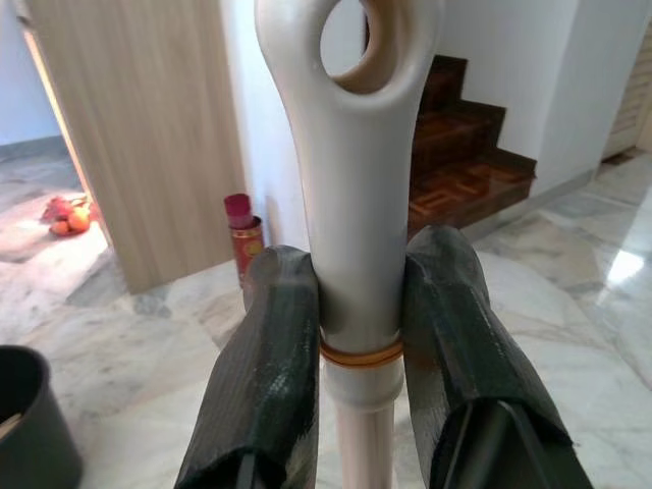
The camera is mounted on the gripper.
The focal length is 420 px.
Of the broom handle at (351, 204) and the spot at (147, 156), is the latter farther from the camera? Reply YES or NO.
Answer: YES
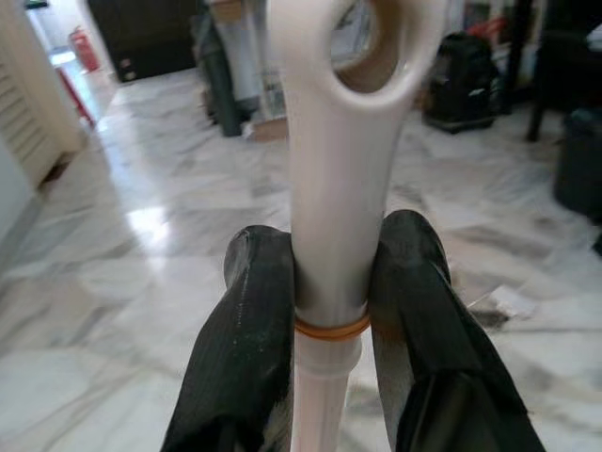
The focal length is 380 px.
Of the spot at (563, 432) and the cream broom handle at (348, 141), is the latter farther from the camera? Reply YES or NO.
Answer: NO
